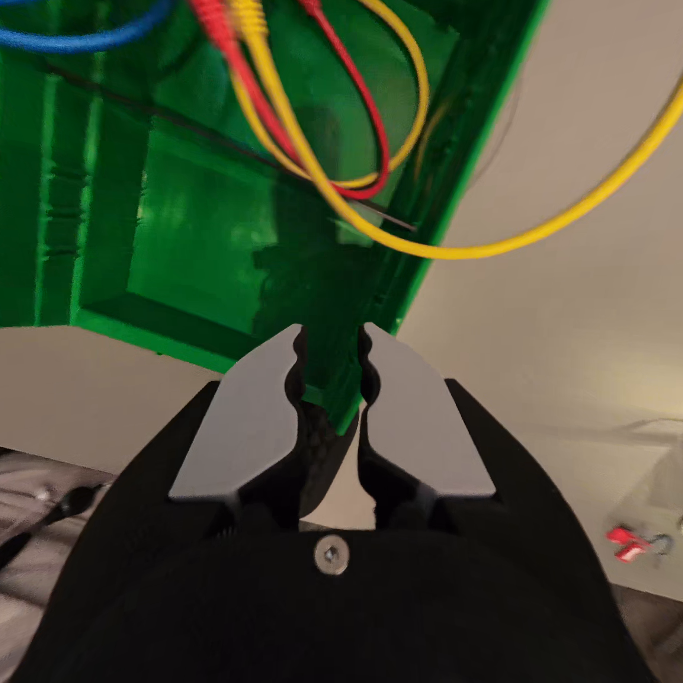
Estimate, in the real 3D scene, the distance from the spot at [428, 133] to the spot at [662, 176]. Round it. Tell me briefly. It comes to 20 cm.
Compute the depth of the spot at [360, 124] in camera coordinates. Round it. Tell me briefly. It's 22 cm away.
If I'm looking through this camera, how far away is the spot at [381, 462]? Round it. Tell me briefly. It's roughly 7 cm from the lens.
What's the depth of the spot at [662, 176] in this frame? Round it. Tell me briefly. About 25 cm from the camera.
